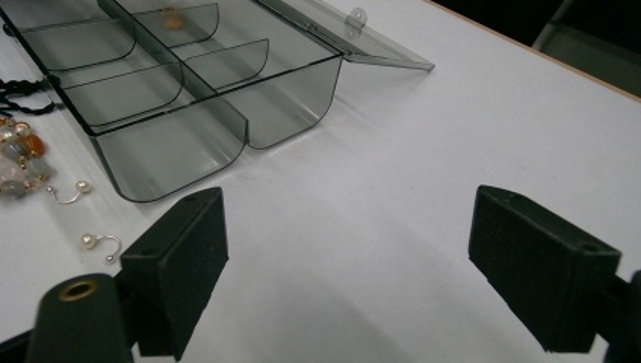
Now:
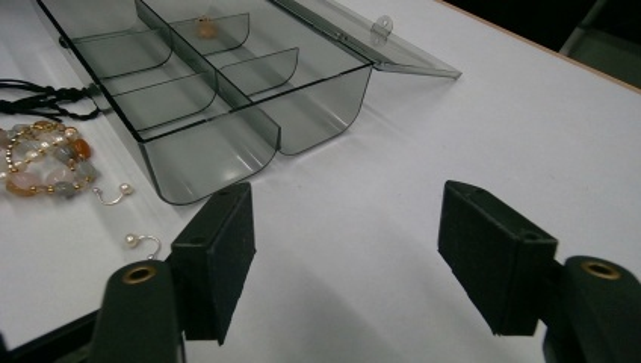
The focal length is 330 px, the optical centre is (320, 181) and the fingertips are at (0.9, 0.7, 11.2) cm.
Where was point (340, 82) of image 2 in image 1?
[309, 73]
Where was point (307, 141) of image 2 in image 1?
[278, 134]
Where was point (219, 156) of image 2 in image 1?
[184, 150]
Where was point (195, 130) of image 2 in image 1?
[154, 123]
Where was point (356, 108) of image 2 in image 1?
[327, 100]
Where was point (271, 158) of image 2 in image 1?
[239, 152]
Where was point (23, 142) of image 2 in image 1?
out of view
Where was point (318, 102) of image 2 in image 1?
[287, 93]
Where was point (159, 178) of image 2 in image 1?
[117, 175]
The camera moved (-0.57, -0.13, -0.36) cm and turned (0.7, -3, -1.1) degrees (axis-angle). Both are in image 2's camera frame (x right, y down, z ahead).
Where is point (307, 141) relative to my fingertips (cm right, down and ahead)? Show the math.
In image 1: (278, 134)
Lens distortion: small
With the camera's turn undone = (278, 134) rotated by (-0.7, 3, 1.1) degrees = (296, 138)
Disparity in x = 296 − 307 = -11 px
Pixels from centre = 296 − 320 = -24 px
Depth = (focal length × move right − pixels from centre × move ahead) ÷ disparity = (330 × (-0.57) − (-24) × (-0.36)) ÷ (-11) = (-188.1 − 8.64) ÷ (-11) = -196.74 ÷ (-11) = 17.9 cm
Right of the camera = (x − centre x) × depth ÷ focal length = (307 − 320) × 17.9 ÷ 330 = -0.7 cm
Down from the camera = (y − centre y) × depth ÷ focal length = (141 − 181) × 17.9 ÷ 330 = -2.2 cm
From the fingertips = (right, down, depth) − fingertips = (-0.7, -2.2, 17.9) − (0.9, 0.7, 11.2) = (-1.6, -2.9, 6.7) cm
Would the fingertips close on that exact spot? no
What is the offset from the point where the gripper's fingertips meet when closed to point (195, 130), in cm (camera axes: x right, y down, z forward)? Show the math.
In image 1: (154, 123)
Lens distortion: small
With the camera's turn undone = (154, 123) rotated by (-0.7, 3, 1.1) degrees = (176, 126)
Disparity in x = 176 − 195 = -19 px
Pixels from centre = 176 − 320 = -144 px
Depth = (focal length × move right − pixels from centre × move ahead) ÷ disparity = (330 × (-0.57) − (-144) × (-0.36)) ÷ (-19) = (-188.1 − 51.84) ÷ (-19) = -239.94 ÷ (-19) = 12.6 cm
Right of the camera = (x − centre x) × depth ÷ focal length = (195 − 320) × 12.6 ÷ 330 = -4.8 cm
Down from the camera = (y − centre y) × depth ÷ focal length = (130 − 181) × 12.6 ÷ 330 = -1.9 cm
From the fingertips = (right, down, depth) − fingertips = (-4.8, -1.9, 12.6) − (0.9, 0.7, 11.2) = (-5.7, -2.6, 1.4) cm
Would the fingertips close on that exact spot? no
